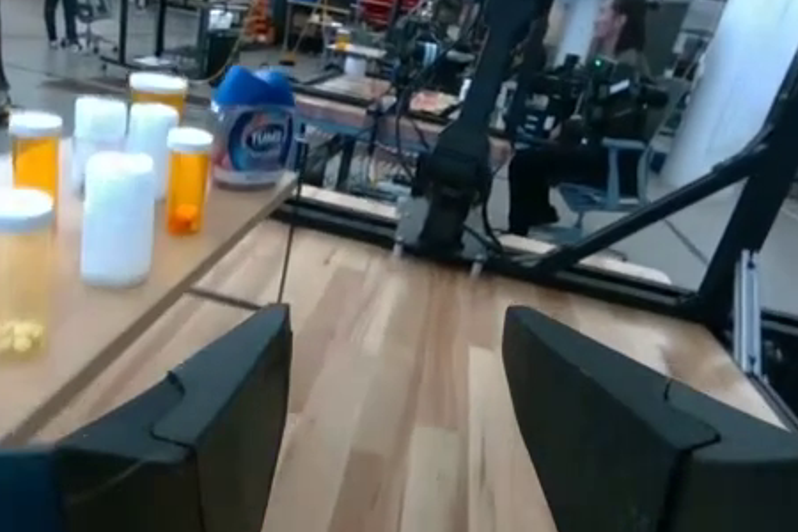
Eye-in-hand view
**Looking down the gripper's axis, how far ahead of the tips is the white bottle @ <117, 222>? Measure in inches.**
6.3 inches

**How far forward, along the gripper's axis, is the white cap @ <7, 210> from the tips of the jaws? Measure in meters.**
0.096 meters

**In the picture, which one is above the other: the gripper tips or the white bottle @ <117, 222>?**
The white bottle @ <117, 222>

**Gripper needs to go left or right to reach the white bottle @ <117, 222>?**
Left

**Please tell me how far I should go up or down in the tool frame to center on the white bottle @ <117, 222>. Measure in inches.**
1.3 inches down

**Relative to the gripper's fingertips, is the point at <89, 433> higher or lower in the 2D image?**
Lower

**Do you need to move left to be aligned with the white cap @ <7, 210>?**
Yes

